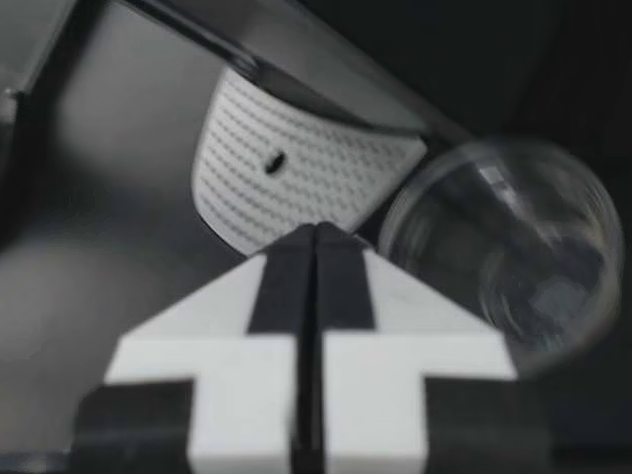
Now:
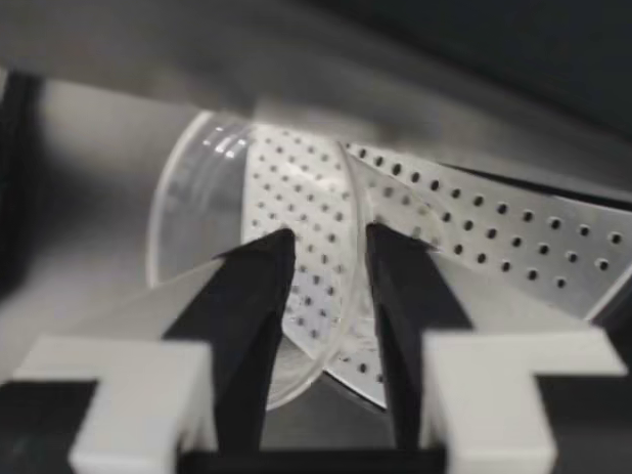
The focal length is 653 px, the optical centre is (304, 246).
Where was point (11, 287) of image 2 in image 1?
[5, 231]
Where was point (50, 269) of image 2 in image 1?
[41, 214]
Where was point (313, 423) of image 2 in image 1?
hidden
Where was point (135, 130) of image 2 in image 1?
[127, 109]
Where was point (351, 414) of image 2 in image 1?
hidden
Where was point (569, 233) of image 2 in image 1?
[376, 148]
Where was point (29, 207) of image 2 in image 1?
[31, 169]
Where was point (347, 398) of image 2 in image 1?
hidden
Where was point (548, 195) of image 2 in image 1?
[369, 127]
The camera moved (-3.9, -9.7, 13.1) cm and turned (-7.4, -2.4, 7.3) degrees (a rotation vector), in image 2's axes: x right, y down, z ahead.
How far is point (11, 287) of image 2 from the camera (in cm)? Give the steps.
Same point in image 1: (5, 231)
Lens distortion: small
Corrected for the turn = (5, 231) rotated by (7.4, 2.4, -7.3) degrees = (31, 183)
Parallax in y = 183 - 287 = -104 px
Pixels from centre = 183 - 246 = -63 px
Depth = (focal length * move down - pixels from centre * move ahead) / parallax = (653 * (-9.7) - (-63) * 13.1) / (-104) = (-6334.1 - (-825.3)) / (-104) = -5508.8 / (-104) = 53.0 cm
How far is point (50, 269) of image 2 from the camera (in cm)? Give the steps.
Same point in image 1: (41, 214)
Lens distortion: small
Corrected for the turn = (41, 214) rotated by (7.4, 2.4, -7.3) degrees = (62, 162)
Parallax in y = 162 - 269 = -107 px
Pixels from centre = 162 - 246 = -84 px
Depth = (focal length * move down - pixels from centre * move ahead) / parallax = (653 * (-9.7) - (-84) * 13.1) / (-107) = (-6334.1 - (-1100.4)) / (-107) = -5233.7 / (-107) = 48.9 cm
